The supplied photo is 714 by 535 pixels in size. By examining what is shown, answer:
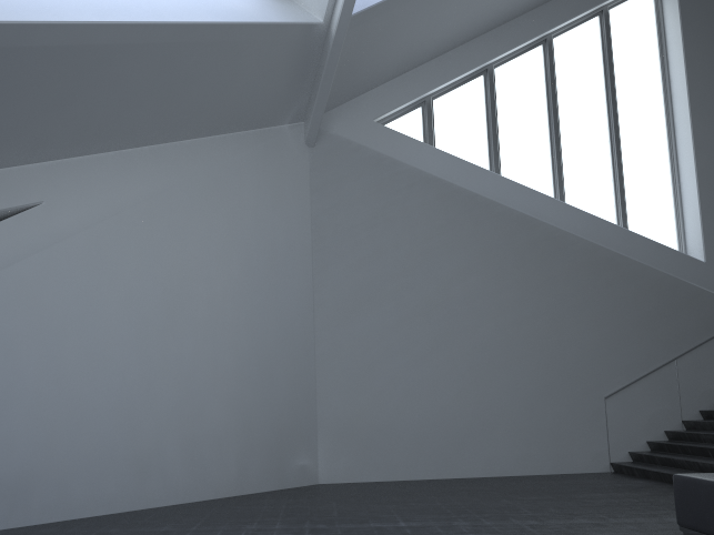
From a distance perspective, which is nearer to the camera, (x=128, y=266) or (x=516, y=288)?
(x=128, y=266)

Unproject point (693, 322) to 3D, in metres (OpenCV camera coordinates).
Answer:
(6.10, 0.99, 18.59)

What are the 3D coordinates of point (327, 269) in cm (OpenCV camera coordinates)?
(-51, 3, 1648)

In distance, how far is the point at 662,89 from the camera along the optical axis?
1988 centimetres

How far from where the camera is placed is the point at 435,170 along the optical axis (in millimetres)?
17378

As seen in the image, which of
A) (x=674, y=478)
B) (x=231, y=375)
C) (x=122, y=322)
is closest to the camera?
(x=674, y=478)

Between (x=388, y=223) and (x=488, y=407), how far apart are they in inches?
140

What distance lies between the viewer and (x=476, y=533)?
9.53 m

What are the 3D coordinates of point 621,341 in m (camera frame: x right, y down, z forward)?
(4.68, 1.30, 18.06)

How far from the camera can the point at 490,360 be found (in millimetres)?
17186

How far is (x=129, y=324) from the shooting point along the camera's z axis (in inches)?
485

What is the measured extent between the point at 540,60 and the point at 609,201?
9.82 ft

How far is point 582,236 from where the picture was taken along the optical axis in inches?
714

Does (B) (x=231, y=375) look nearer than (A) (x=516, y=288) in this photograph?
Yes

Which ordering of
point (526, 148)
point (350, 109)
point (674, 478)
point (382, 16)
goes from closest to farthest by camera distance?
point (674, 478), point (382, 16), point (350, 109), point (526, 148)

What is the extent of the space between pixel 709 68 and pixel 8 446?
1512 cm

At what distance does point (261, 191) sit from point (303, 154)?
5.09ft

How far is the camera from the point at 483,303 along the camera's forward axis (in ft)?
56.8

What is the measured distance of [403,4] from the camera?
1591cm

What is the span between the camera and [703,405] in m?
18.4

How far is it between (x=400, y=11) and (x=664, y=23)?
6756 mm

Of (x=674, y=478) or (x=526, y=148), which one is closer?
(x=674, y=478)

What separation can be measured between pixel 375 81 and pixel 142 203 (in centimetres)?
588
